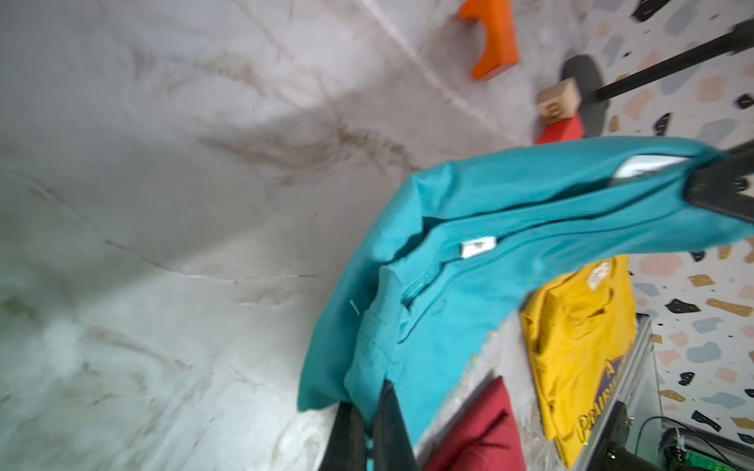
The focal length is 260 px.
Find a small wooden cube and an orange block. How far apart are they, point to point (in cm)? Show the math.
Small wooden cube: at (559, 100), depth: about 28.6 cm
Orange block: at (491, 67), depth: about 22.6 cm
Difference in the image plane: about 10.1 cm
Depth difference = 28.6 - 22.6 = 6.0 cm
Distance = sqrt(difference in the image plane^2 + depth difference^2) = sqrt(10.1^2 + 6.0^2) = 11.7 cm
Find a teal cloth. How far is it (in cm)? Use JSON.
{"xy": [535, 197], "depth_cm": 13.4}
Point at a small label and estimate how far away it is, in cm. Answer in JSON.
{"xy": [477, 246], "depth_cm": 14.9}
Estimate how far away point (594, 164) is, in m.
0.125
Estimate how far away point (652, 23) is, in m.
0.392
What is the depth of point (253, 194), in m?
0.141
